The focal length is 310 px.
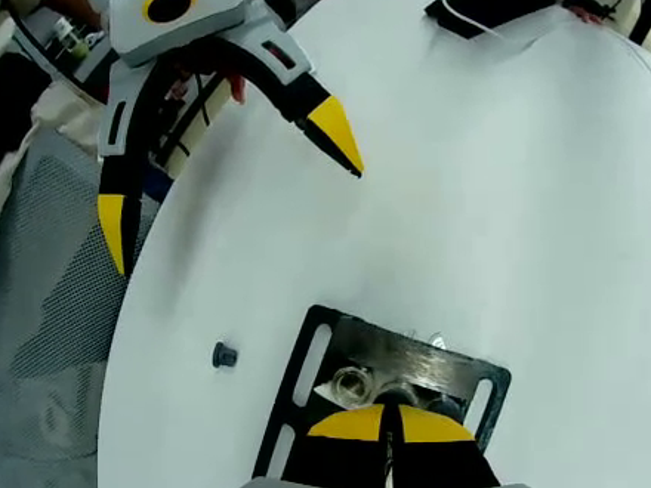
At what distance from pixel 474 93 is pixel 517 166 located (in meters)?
0.084

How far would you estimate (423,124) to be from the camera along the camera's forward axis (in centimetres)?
23.5

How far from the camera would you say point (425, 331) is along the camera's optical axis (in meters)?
0.184

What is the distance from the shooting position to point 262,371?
0.660ft

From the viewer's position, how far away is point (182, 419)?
0.204m

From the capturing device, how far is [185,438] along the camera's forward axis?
198 mm

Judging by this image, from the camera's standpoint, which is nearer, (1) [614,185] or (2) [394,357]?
(2) [394,357]

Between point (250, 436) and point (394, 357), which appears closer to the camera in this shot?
point (394, 357)

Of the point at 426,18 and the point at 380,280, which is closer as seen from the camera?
the point at 380,280

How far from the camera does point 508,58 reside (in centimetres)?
24.5

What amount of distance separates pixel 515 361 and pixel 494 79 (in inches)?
9.95

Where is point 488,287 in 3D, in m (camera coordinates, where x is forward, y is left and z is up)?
(0.182, -0.106, -0.028)

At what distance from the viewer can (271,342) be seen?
8.13 inches

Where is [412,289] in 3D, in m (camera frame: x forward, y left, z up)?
(0.195, -0.056, -0.029)

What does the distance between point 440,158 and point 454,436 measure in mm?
199

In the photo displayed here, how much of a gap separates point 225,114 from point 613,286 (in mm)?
382

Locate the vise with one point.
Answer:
(318, 357)

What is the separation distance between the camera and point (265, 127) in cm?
27.3
